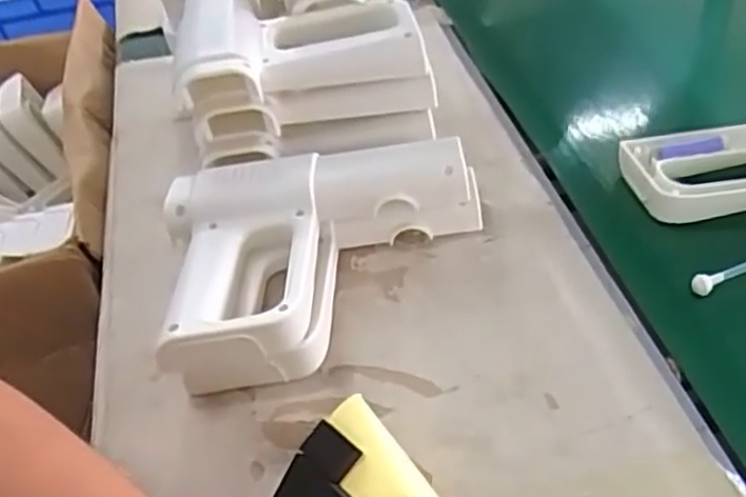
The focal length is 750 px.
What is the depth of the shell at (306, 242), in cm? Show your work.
Edge pixels: (180, 270), (482, 227)
Physical size ~ 20.6 cm
Apparent size = sqrt((482 - 180)**2 + (270 - 227)**2) = 305 px
Distance from the camera = focal length * physical size / apparent size = 750 * 20.6 / 305 = 50.7 cm
